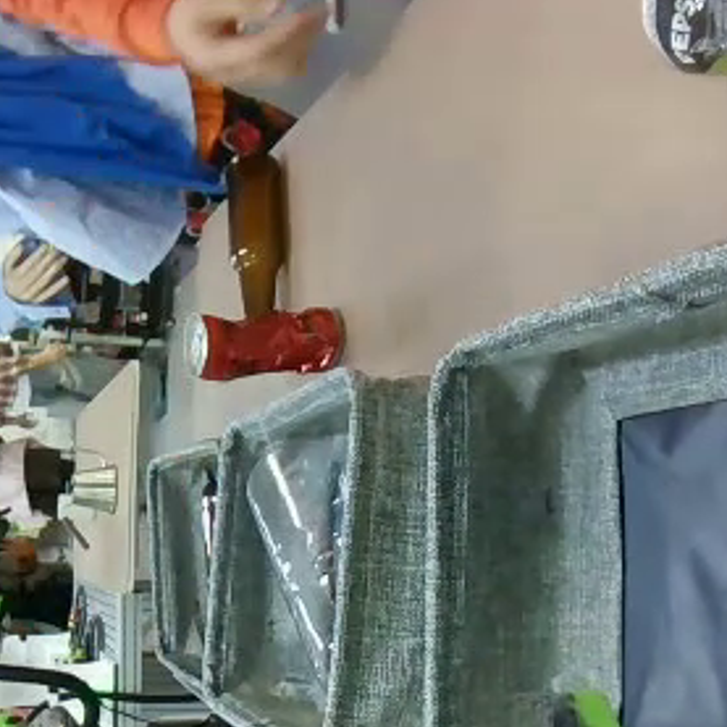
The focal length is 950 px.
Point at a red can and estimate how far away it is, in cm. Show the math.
Pixel: (303, 342)
Edge pixels: (187, 349), (341, 339)
Span in the image = √((341 − 187)² + (349 − 339)²) = 154 px
Actual span ≈ 12.5 cm
Depth = focal length × actual span ÷ span in the image = 950 × 12.5 ÷ 154 = 77.1 cm
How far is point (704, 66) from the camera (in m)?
0.33
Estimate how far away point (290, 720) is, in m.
0.62
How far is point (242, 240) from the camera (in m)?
0.90
